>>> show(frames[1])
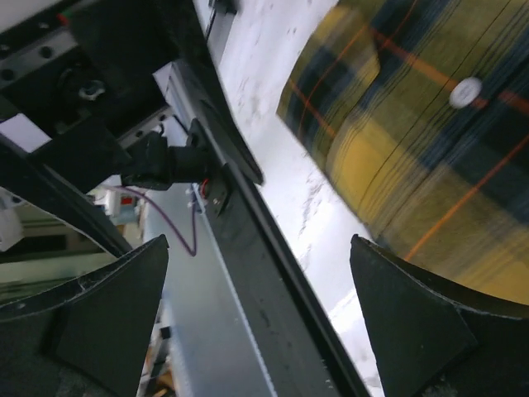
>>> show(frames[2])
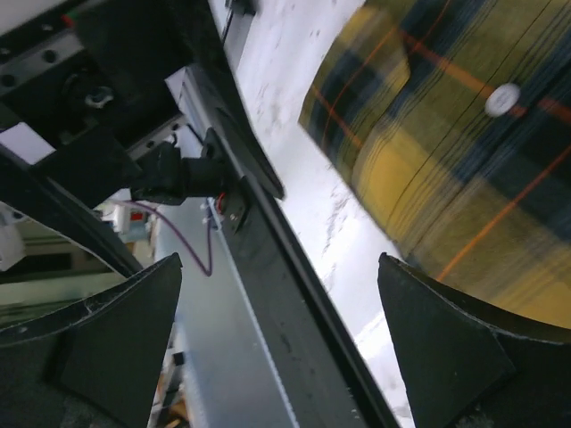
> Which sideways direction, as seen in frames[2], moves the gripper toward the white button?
right
